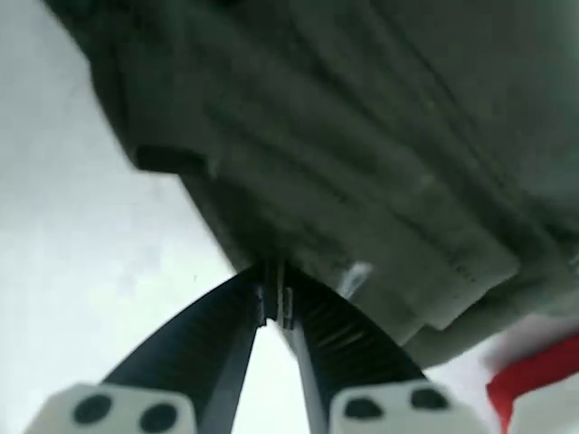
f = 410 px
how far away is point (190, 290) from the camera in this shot 15.3 cm
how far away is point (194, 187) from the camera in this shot 12.8 cm
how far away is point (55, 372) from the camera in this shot 16.8 cm
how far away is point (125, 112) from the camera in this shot 12.2 cm
